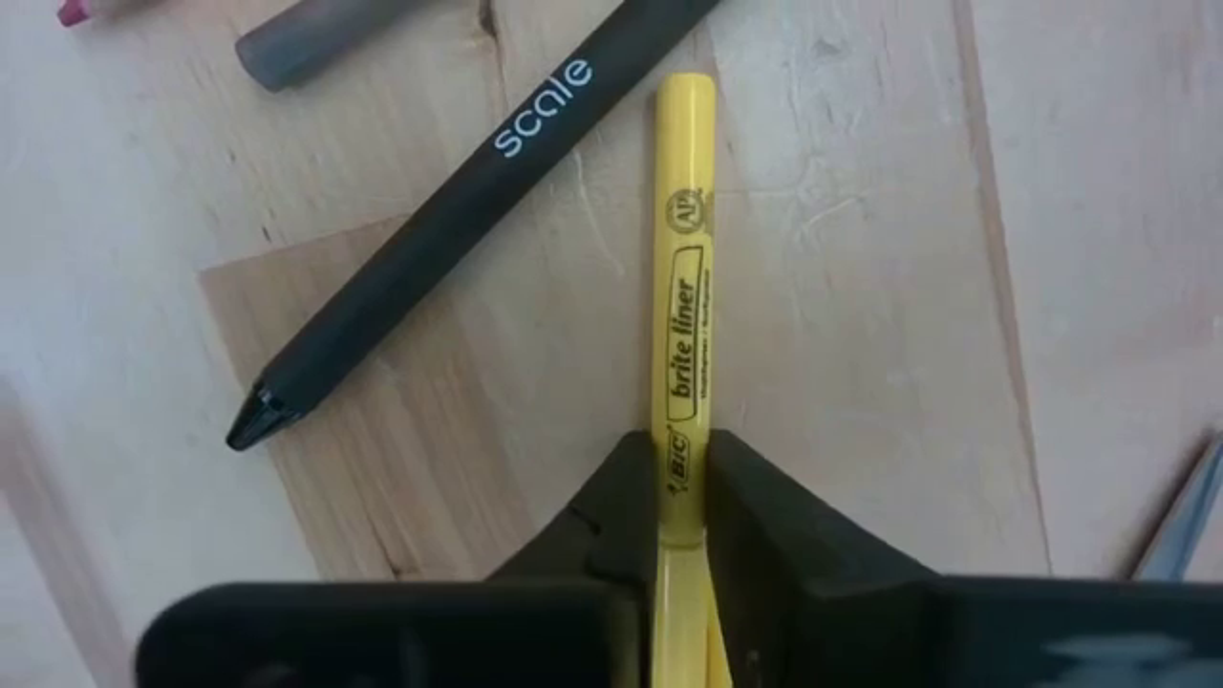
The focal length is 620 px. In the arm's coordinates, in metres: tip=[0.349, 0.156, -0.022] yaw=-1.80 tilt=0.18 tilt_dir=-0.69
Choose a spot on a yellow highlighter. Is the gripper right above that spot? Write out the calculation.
Yellow highlighter: pixel (683, 287)
Going straight down, the gripper lands at: (672, 453)
Error right in the picture ≈ -0.002 m
Error up in the picture ≈ 0.030 m
Picture right, in the arm's axes = (cos(yaw), sin(yaw)) = (cos(-1.80), sin(-1.80)) = (-0.227, -0.974)
Picture up, in the arm's axes = (-sin(yaw), cos(yaw)) = (0.974, -0.227)
Move = error right · picture right + error up · picture up = -0.002 · (-0.227, -0.974) + 0.030 · (0.974, -0.227) = (0.030, -0.005) m
New position = tip + move = (0.349, 0.156) + (0.030, -0.005) = (0.379, 0.151) m
Distance to move = √(0.030² + (-0.005)²) = 0.030 m
Lined up (within 0.02 m)? 0.030 ≥ 0.02, so no
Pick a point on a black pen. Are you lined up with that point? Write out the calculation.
Black pen: pixel (459, 211)
Going straight down, the gripper lands at: (672, 453)
Error right in the picture ≈ -0.033 m
Error up in the picture ≈ 0.041 m
Picture right, in the arm's axes = (cos(yaw), sin(yaw)) = (cos(-1.80), sin(-1.80)) = (-0.227, -0.974)
Picture up, in the arm's axes = (-sin(yaw), cos(yaw)) = (0.974, -0.227)
Move = error right · picture right + error up · picture up = -0.033 · (-0.227, -0.974) + 0.041 · (0.974, -0.227) = (0.047, 0.023) m
New position = tip + move = (0.349, 0.156) + (0.047, 0.023) = (0.396, 0.179) m
Distance to move = √(0.047² + 0.023²) = 0.052 m
Lined up (within 0.02 m)? 0.052 ≥ 0.02, so no
